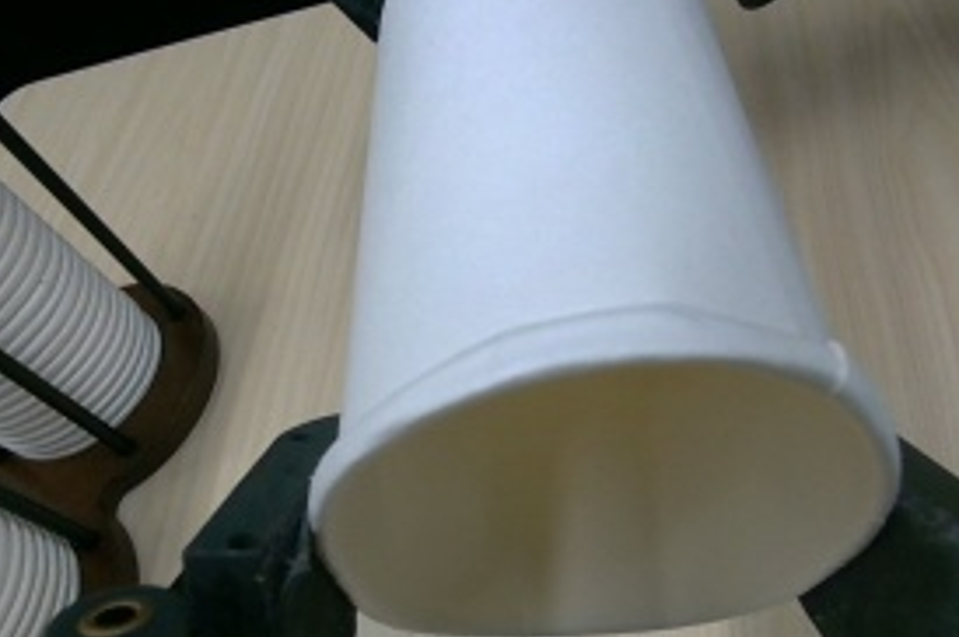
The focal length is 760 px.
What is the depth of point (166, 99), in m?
0.439
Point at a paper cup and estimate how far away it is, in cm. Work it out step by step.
Location: (694, 453)
Edge pixels: (355, 313), (820, 313)
Span in the image = 820 − 355 = 465 px
True span ≈ 4.3 cm
Distance from the camera = focal length × true span / span in the image = 760 × 4.3 / 465 = 7.0 cm
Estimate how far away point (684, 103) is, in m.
0.075
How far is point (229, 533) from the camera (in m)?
0.070
